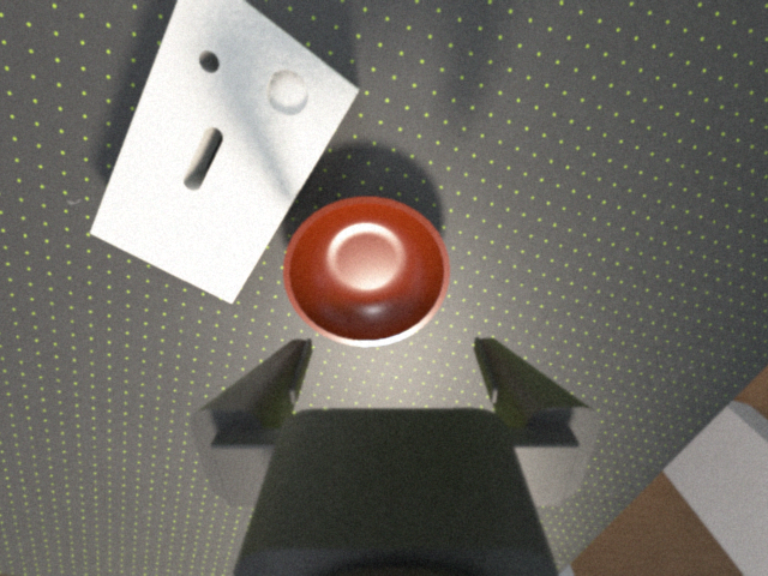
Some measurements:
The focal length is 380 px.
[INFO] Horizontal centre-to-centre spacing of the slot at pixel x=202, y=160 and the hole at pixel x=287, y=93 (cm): 4.4 centimetres
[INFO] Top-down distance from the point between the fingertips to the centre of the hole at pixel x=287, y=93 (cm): 9.2 centimetres
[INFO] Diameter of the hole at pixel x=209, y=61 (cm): 0.7 centimetres
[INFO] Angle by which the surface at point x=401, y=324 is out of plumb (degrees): 27 degrees
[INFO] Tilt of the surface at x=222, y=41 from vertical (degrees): 90 degrees
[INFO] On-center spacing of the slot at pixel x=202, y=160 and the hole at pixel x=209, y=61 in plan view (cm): 3.6 centimetres
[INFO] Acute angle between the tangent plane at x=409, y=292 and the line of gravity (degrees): 48 degrees
